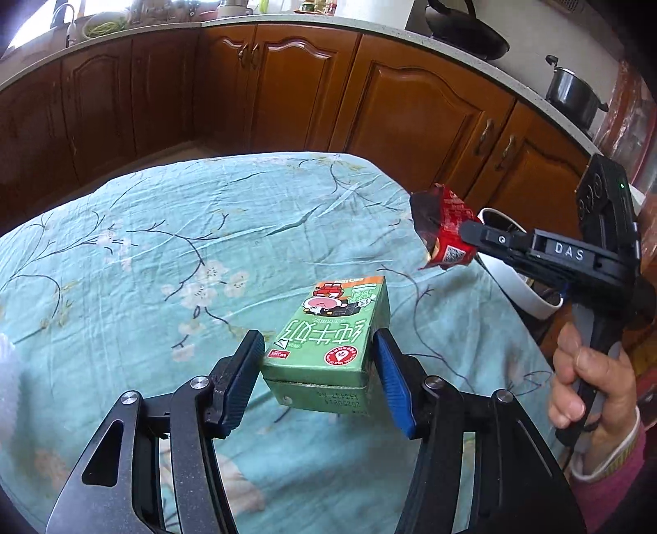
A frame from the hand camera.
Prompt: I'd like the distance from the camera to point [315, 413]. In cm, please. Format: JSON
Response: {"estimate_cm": 13.6}

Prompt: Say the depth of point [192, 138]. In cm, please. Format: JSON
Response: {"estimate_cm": 118.1}

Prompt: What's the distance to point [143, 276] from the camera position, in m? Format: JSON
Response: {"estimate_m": 0.166}

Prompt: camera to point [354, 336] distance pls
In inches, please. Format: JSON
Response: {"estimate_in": 4.3}

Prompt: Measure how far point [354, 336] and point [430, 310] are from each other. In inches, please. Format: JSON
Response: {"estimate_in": 5.2}

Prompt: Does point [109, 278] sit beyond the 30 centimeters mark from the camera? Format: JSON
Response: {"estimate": false}

